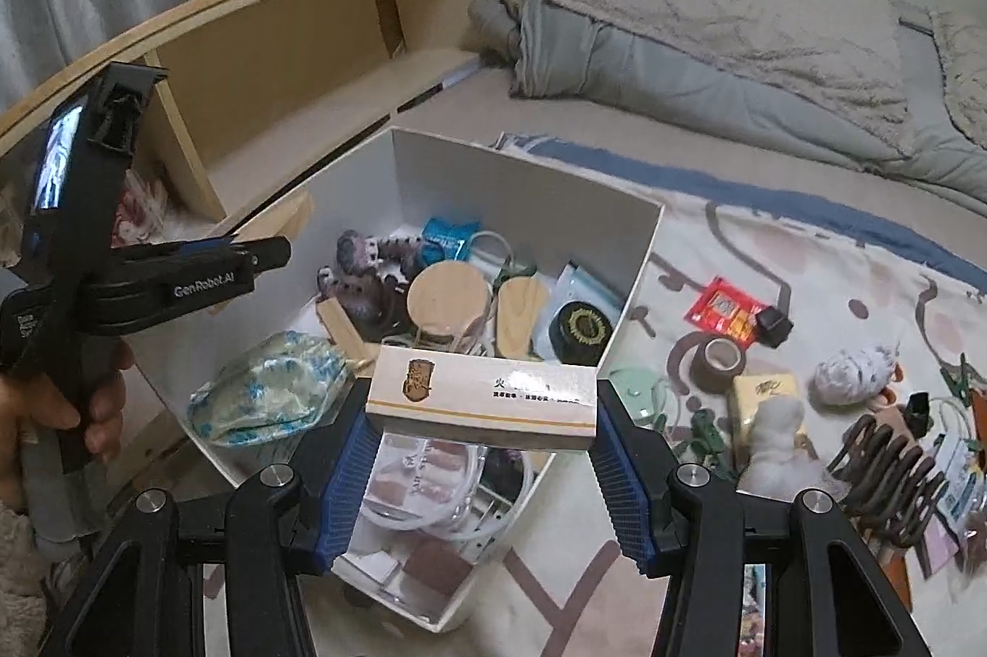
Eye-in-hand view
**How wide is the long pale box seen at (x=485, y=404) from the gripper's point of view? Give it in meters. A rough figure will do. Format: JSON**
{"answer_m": 0.02}

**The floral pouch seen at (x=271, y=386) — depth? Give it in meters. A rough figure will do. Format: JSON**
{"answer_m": 0.25}

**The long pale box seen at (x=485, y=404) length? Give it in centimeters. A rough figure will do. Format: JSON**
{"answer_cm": 5}

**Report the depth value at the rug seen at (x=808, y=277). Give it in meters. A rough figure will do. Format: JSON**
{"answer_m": 0.36}

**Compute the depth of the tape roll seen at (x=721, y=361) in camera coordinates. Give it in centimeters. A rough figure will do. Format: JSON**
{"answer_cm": 30}

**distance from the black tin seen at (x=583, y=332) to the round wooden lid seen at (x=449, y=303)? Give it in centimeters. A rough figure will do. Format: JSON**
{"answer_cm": 11}

